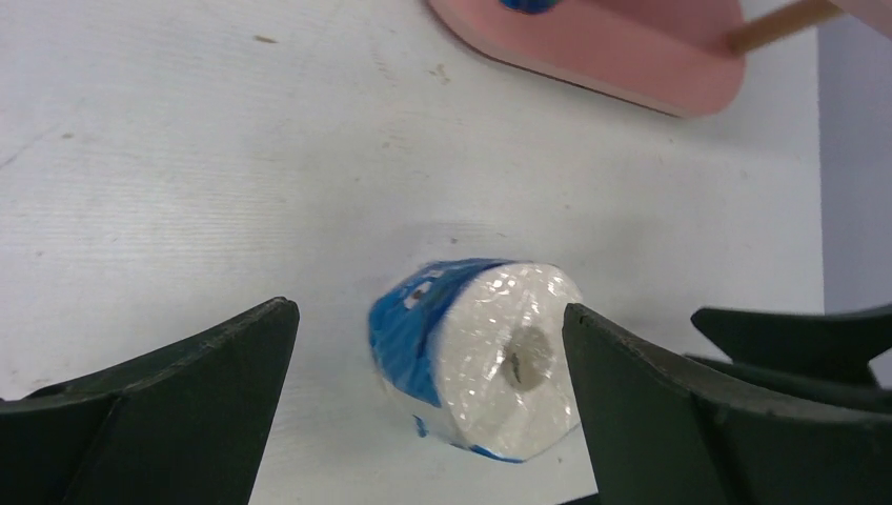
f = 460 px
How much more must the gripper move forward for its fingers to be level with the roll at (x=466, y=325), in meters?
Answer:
Close to 0.039 meters.
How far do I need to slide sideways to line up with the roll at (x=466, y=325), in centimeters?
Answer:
For the roll at (x=466, y=325): 1.6 centimeters to the right.
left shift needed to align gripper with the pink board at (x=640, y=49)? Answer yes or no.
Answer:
No.
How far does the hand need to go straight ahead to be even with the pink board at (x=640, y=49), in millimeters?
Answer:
Around 326 millimeters to go.
